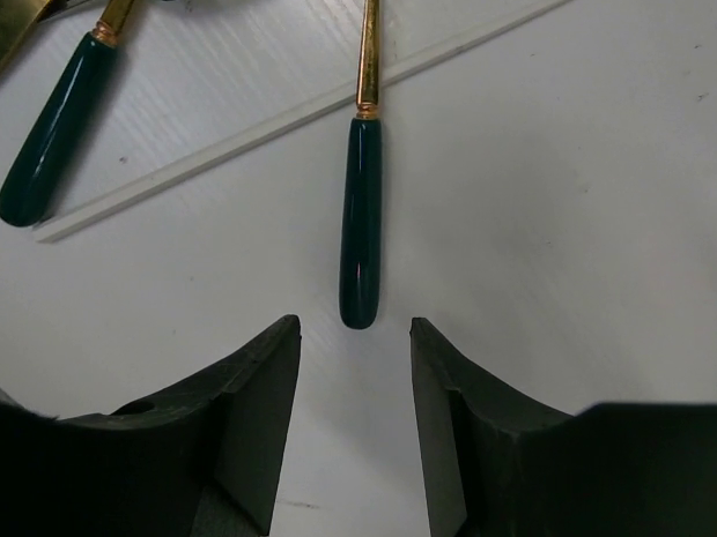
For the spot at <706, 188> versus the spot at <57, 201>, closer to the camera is the spot at <706, 188>.
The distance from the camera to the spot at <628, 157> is 6 inches.
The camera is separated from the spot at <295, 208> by 7 inches.
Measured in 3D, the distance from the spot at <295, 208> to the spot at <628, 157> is 5 inches.
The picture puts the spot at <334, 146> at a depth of 7 inches.
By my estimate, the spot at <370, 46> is 6 inches from the camera.
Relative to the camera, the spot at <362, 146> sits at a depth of 6 inches.
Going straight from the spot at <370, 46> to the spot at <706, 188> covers 5 inches.
